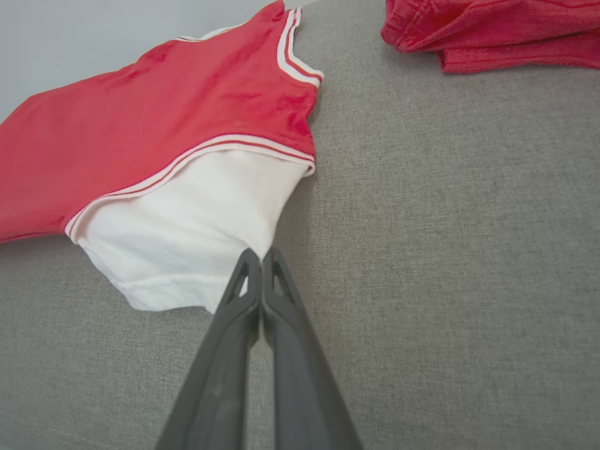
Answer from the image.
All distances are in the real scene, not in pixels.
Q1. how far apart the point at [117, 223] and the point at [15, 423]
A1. 155 mm.

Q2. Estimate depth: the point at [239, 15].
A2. 527 mm.

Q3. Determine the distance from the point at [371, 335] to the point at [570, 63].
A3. 181 mm.

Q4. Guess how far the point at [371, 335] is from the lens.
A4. 136 mm.

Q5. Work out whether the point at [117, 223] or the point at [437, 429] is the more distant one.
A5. The point at [117, 223].

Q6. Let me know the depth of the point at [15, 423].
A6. 171 mm.

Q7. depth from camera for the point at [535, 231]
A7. 136 mm.

